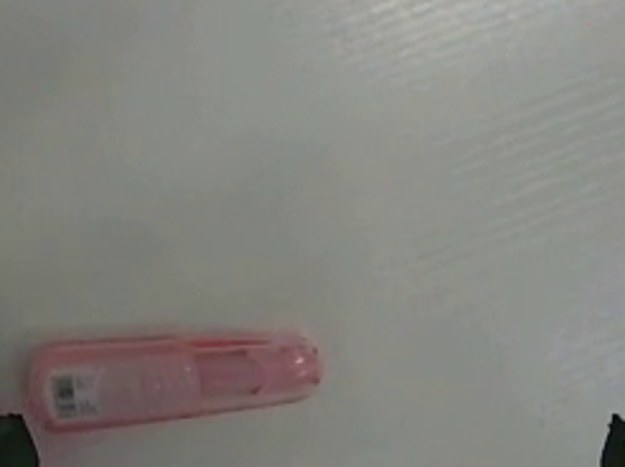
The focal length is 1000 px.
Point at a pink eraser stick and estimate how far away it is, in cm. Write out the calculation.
Location: (130, 379)
Endpoints: (30, 388), (321, 368)
Size in pixels = √((321 − 30)² + (388 − 368)²) = 292 px
True size ≈ 8.5 cm
Depth = focal length × true size / size in pixels = 1000 × 8.5 / 292 = 29.1 cm
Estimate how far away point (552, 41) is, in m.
0.290
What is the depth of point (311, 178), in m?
0.293
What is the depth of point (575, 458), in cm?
32.8
